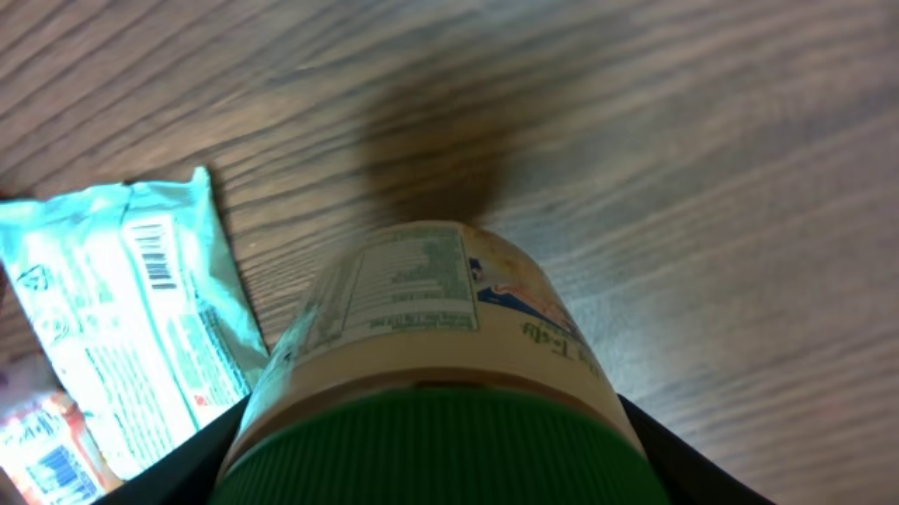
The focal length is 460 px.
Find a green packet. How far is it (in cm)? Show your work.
Pixel: (117, 260)
Endpoints: (44, 348), (239, 284)
Size in pixels = √((239 - 44)² + (348 - 284)²) = 205 px
Actual size ≈ 7.3 cm
Depth = focal length · actual size / size in pixels = 460 · 7.3 / 205 = 16.4 cm
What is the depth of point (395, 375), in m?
0.06
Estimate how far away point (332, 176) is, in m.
0.16
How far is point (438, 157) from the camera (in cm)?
15.3
